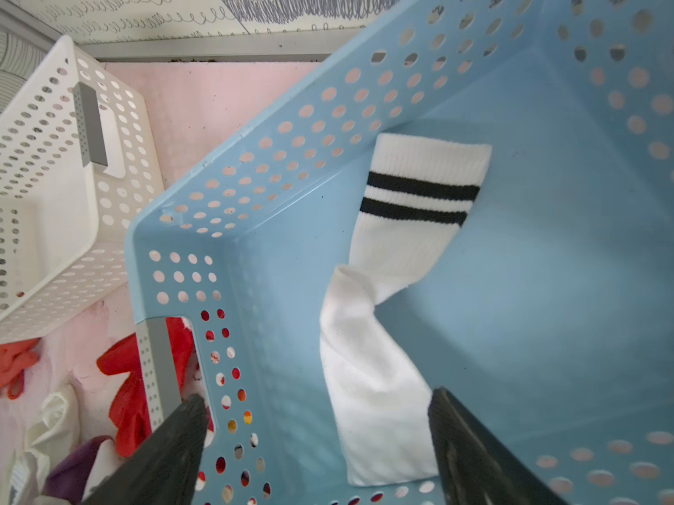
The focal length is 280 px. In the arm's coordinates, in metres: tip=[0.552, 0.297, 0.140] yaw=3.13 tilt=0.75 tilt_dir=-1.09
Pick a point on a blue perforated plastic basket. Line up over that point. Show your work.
Blue perforated plastic basket: pixel (592, 284)
Going straight down, the gripper lands at: (368, 365)
Offset right in the image: about 0.115 m
Offset up in the image: about 0.042 m
Image right, in the arm's axes = (cos(yaw), sin(yaw)) = (cos(3.13), sin(3.13)) = (-1.000, 0.012)
Image up, in the arm's axes = (-sin(yaw), cos(yaw)) = (-0.012, -1.000)
Move = offset right * image right + offset up * image up = 0.115 * (-1.000, 0.012) + 0.042 * (-0.012, -1.000) = (-0.116, -0.041) m
New position = tip + move = (0.552, 0.297) + (-0.116, -0.041) = (0.436, 0.256) m
Distance to move = sqrt((-0.116)^2 + (-0.041)^2) = 0.123 m
Already lined up (within 0.02 m)? 0.123 >= 0.02, so no
